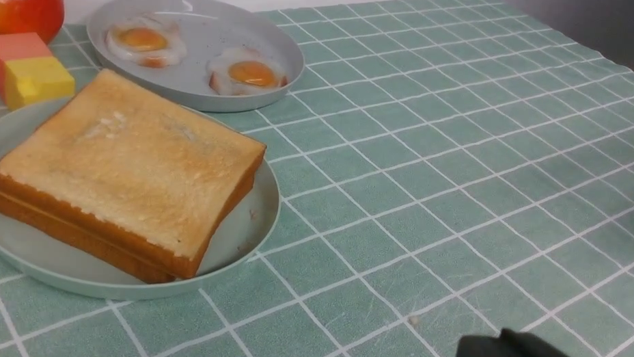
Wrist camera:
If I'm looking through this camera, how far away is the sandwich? 33.6 cm
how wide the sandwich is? 11.1 cm
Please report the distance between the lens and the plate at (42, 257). 33.4 cm
